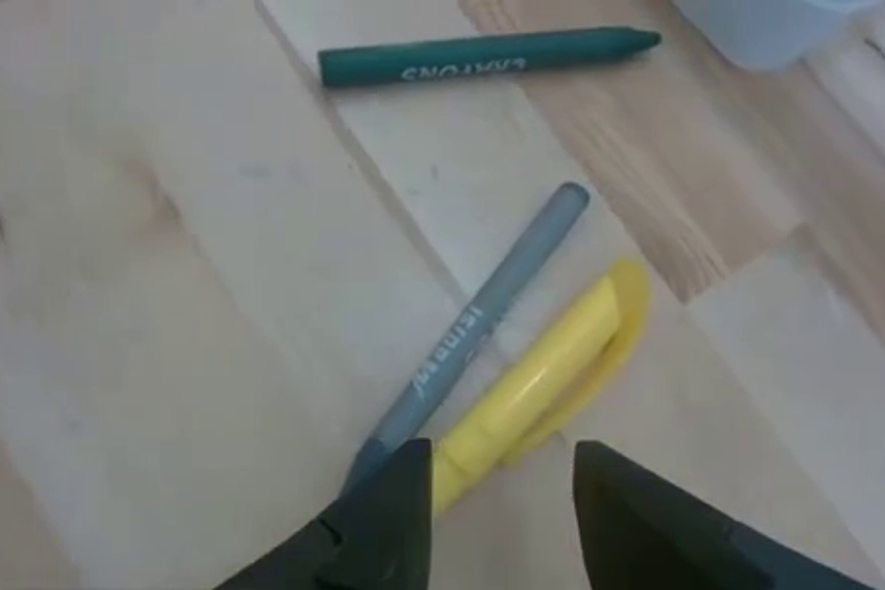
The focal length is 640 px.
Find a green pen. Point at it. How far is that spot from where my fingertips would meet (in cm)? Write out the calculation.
Where the fingertips would meet: at (507, 464), depth ≈ 10.9 cm
Green pen: at (604, 45), depth ≈ 16.1 cm
Ahead = object depth - fingertip depth = 16.1 - 10.9 = 5.2 cm
Right of the fingertips ≈ 3.0 cm
Down from the fingertips ≈ -9.7 cm
Straight-line distance = sqrt(ahead^2 + right^2 + down^2) = sqrt(5.2^2 + 3.0^2 + (-9.7)^2) = 11.4 cm
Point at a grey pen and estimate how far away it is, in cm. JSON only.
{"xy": [434, 379], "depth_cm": 13.7}
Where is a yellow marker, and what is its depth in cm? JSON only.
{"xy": [526, 409], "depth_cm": 13.3}
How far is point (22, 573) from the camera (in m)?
0.117
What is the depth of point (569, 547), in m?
0.133
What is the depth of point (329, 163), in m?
0.147
